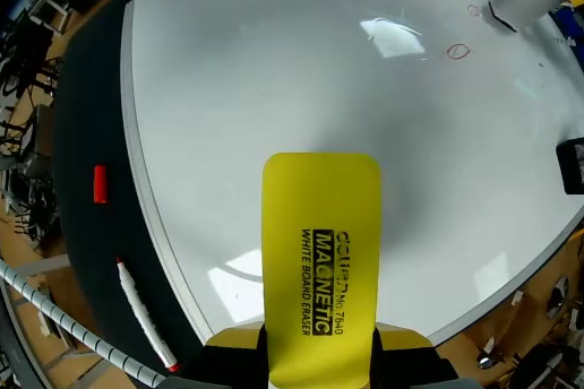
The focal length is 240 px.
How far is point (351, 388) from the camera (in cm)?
8.6
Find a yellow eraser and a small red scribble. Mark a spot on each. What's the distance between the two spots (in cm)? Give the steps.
Yellow eraser: at (321, 197), depth ≈ 8.7 cm
Small red scribble: at (457, 52), depth ≈ 17.9 cm
Offset across the image ≈ 23.3 cm
Depth offset = 17.9 - 8.7 = 9.2 cm
Total distance = sqrt(offset across the image^2 + depth offset^2) = sqrt(23.3^2 + 9.2^2) = 25.1 cm
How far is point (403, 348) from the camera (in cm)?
7.5
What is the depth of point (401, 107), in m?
0.180
